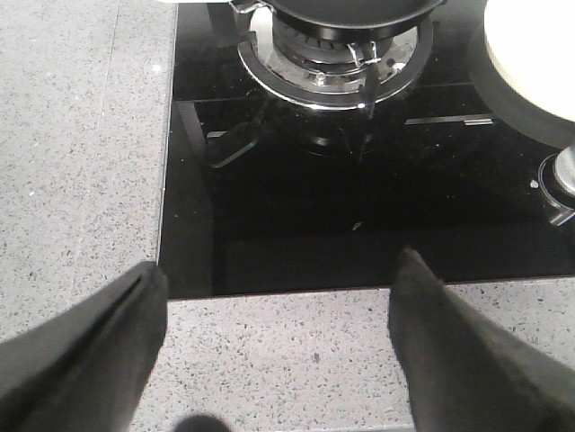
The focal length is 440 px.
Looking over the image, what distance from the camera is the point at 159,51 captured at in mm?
420

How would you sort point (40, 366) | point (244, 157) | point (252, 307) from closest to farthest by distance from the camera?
point (40, 366) < point (252, 307) < point (244, 157)

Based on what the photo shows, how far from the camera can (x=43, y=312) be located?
308 mm

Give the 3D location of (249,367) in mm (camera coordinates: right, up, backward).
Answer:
(-25, -111, -286)

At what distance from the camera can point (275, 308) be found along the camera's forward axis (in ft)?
0.994

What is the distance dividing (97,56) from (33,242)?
188mm

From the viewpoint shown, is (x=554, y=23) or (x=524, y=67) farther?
(x=554, y=23)

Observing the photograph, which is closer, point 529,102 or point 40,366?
point 40,366

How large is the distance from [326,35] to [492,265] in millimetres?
200

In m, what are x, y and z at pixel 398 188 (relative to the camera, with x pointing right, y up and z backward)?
(0.086, 0.006, -0.342)

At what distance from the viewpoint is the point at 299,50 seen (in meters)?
0.375

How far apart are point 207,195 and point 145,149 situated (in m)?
0.073

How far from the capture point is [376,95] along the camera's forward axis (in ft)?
1.211

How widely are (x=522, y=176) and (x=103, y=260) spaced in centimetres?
32.3

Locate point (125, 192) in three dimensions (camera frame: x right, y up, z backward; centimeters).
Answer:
(-12.9, 0.3, -35.0)

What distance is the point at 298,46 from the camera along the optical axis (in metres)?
0.373

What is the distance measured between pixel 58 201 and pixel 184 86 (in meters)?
0.142

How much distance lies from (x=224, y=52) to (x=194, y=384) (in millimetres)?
286

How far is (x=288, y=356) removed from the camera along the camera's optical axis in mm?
289

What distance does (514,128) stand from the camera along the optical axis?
366 millimetres

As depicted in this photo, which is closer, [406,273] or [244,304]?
[406,273]

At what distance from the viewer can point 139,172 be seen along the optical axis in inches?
14.11

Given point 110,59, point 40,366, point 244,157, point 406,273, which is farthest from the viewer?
point 110,59
